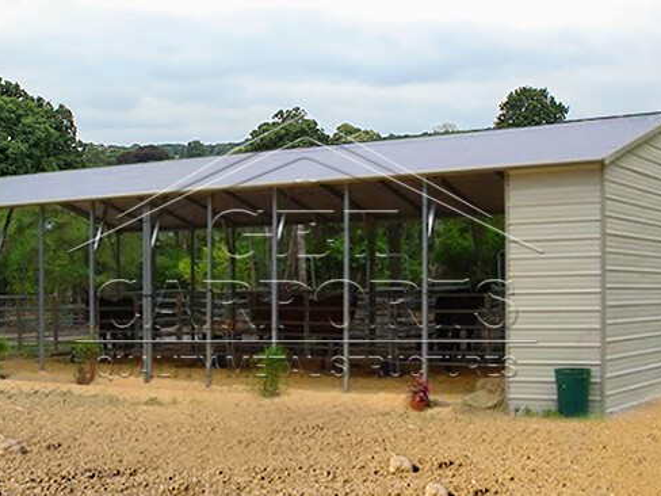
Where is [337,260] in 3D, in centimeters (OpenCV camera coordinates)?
(15, 27, 1942)

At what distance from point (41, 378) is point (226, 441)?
18.6 feet

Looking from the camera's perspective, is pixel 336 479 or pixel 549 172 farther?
pixel 549 172

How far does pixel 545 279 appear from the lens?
9.30 meters

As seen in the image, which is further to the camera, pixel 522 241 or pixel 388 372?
pixel 388 372

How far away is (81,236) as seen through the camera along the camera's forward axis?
20.4 m

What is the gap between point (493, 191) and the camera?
12.0 m

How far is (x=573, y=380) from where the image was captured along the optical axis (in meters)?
8.90

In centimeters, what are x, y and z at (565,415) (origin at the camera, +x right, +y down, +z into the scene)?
(224, 160, 896)

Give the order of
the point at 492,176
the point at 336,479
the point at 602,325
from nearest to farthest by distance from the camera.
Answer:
1. the point at 336,479
2. the point at 602,325
3. the point at 492,176

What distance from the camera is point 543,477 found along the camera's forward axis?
259 inches

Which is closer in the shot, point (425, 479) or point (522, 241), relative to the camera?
point (425, 479)

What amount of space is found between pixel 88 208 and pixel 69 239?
19.8 feet

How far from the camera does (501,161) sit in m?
9.47

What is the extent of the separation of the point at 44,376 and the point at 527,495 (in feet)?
28.7

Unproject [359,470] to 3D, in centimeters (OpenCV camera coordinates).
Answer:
(21, 161, 673)

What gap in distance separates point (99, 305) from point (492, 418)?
7803 mm

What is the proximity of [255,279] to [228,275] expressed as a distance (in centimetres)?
76

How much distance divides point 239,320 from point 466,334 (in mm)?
3542

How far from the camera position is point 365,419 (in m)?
9.02

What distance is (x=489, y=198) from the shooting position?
1265 cm

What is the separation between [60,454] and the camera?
748 centimetres

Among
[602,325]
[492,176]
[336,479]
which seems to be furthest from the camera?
[492,176]
